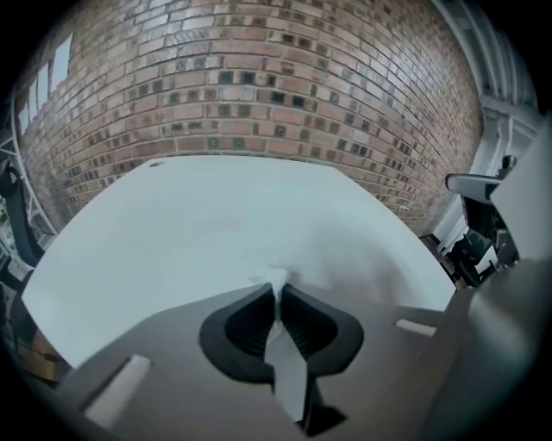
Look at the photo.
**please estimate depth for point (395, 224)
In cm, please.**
24.3 cm

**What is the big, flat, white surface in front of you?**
A tabletop

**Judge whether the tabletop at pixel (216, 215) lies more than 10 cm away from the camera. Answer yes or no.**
yes

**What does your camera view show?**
A fisheye view of a gripper with dark fingers over a white tabletop, with a brick wall behind it and some equipment at the sides.

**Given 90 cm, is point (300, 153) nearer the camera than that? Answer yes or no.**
yes

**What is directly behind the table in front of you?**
A brick wall

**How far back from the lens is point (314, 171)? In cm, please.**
43.1 cm

